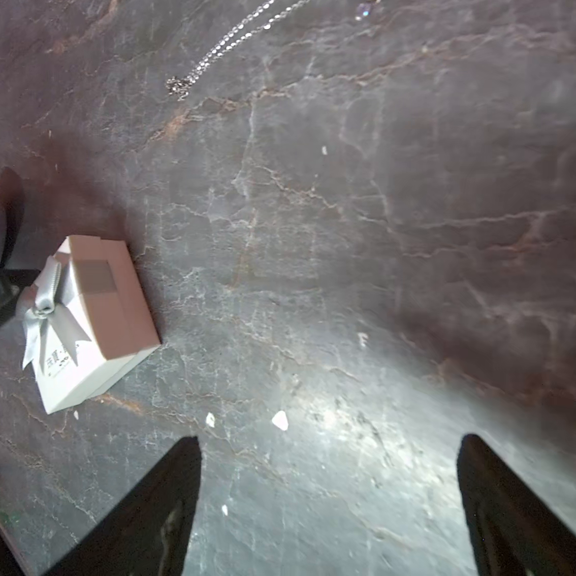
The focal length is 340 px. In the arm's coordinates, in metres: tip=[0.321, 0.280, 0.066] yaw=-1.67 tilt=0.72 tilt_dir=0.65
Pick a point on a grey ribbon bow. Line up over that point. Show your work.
Grey ribbon bow: pixel (43, 312)
Where the gripper would land: (391, 403)
Error right in the image: about -0.192 m
Error up in the image: about 0.028 m
Image right, in the arm's axes = (cos(yaw), sin(yaw)) = (cos(-1.67), sin(-1.67)) = (-0.099, -0.995)
Image up, in the arm's axes = (-sin(yaw), cos(yaw)) = (0.995, -0.099)
Move = error right * image right + error up * image up = -0.192 * (-0.099, -0.995) + 0.028 * (0.995, -0.099) = (0.047, 0.188) m
New position = tip + move = (0.321, 0.280) + (0.047, 0.188) = (0.368, 0.468) m
Length of the move = sqrt(0.047^2 + 0.188^2) = 0.194 m
Lined up already (within 0.02 m)? 0.194 >= 0.02, so no
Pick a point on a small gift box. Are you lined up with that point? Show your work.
Small gift box: pixel (90, 333)
Where the gripper would land: (391, 403)
Error right in the image: about -0.153 m
Error up in the image: about 0.020 m
Image right, in the arm's axes = (cos(yaw), sin(yaw)) = (cos(-1.67), sin(-1.67)) = (-0.099, -0.995)
Image up, in the arm's axes = (-sin(yaw), cos(yaw)) = (0.995, -0.099)
Move = error right * image right + error up * image up = -0.153 * (-0.099, -0.995) + 0.020 * (0.995, -0.099) = (0.035, 0.150) m
New position = tip + move = (0.321, 0.280) + (0.035, 0.150) = (0.356, 0.430) m
Length of the move = sqrt(0.035^2 + 0.150^2) = 0.154 m
Lined up (within 0.02 m)? 0.154 >= 0.02, so no
